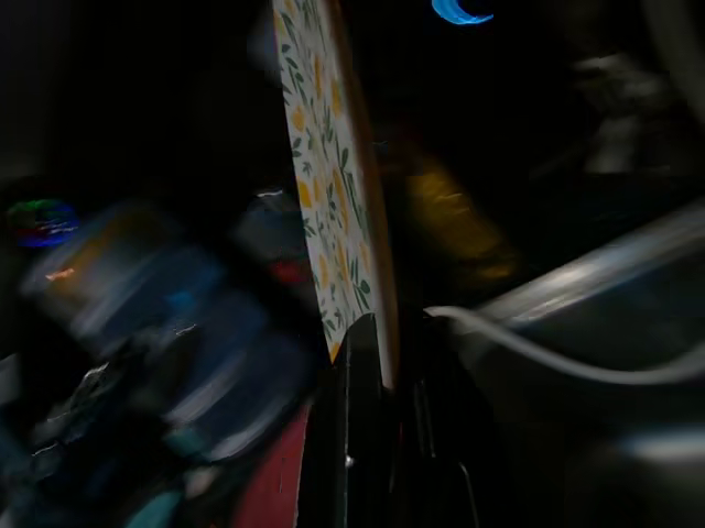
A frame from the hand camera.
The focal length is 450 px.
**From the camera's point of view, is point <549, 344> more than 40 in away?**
No

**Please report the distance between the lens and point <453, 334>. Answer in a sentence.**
In camera coordinates, point <453, 334> has a depth of 0.495 m.

